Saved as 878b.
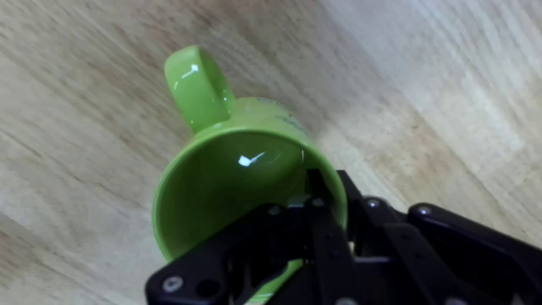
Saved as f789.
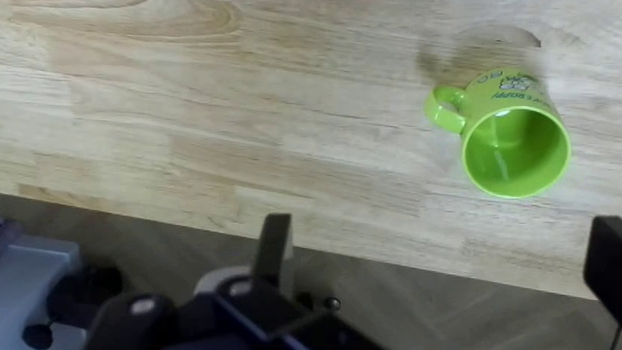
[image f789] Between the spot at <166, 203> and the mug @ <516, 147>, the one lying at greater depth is the spot at <166, 203>.
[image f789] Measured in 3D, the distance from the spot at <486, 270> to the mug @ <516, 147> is 169 mm.
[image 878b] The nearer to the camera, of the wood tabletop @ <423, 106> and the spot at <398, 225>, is the spot at <398, 225>.
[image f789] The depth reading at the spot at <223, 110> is 581 mm.
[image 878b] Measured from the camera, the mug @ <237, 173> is 218 mm away.
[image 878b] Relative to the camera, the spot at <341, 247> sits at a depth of 92 mm.
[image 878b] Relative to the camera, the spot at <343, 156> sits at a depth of 237 mm.
